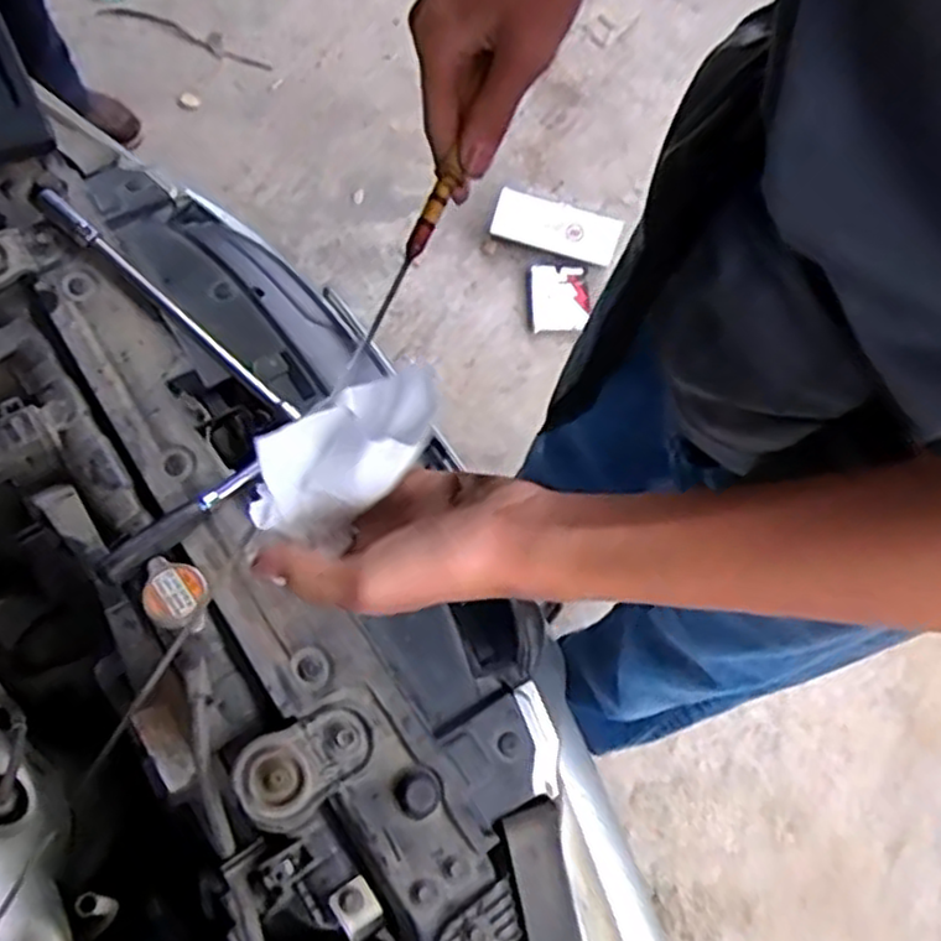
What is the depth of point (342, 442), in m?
0.388
